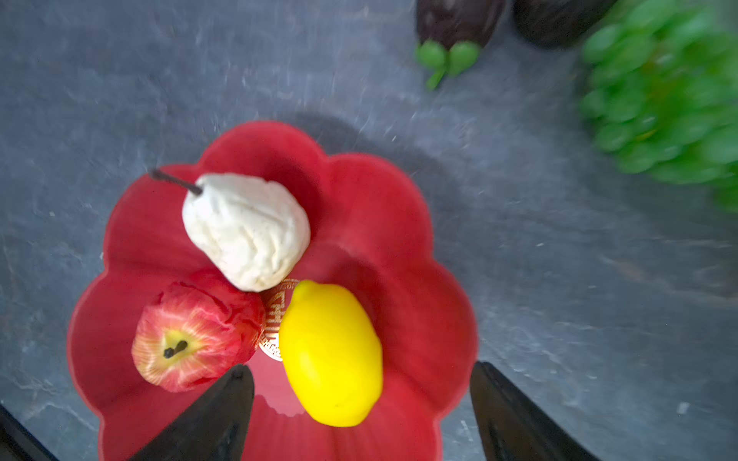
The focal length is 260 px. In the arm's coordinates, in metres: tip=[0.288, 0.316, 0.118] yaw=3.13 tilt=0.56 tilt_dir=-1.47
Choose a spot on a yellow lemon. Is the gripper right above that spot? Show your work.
Yellow lemon: at (331, 350)
Spot straight below the gripper: (365, 329)
Error right in the image ≈ -0.018 m
Error up in the image ≈ -0.008 m
Image right, in the arm's axes = (cos(yaw), sin(yaw)) = (cos(3.13), sin(3.13)) = (-1.000, 0.012)
Image up, in the arm's axes = (-sin(yaw), cos(yaw)) = (-0.012, -1.000)
Move = error right × image right + error up × image up = -0.018 × (-1.000, 0.012) + (-0.008) × (-0.012, -1.000) = (0.018, 0.008) m
Goal = tip + move = (0.288, 0.316) + (0.018, 0.008) = (0.306, 0.324) m
Distance to move = √(0.018² + 0.008²) = 0.01970 m
Lined up (within 0.02 m)? 0.01970 < 0.02, so yes
